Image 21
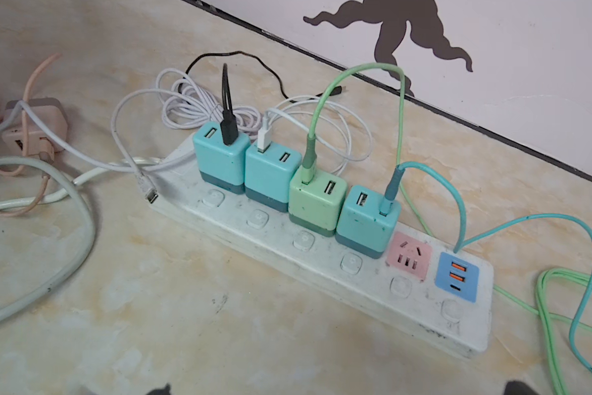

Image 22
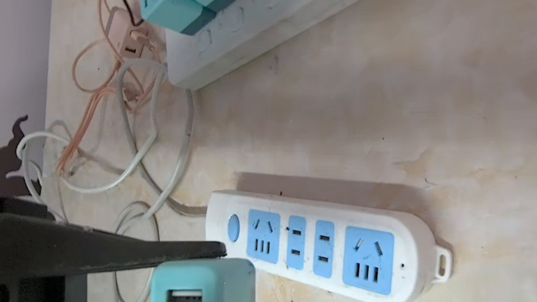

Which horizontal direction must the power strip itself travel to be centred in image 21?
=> left
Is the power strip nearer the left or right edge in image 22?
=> right
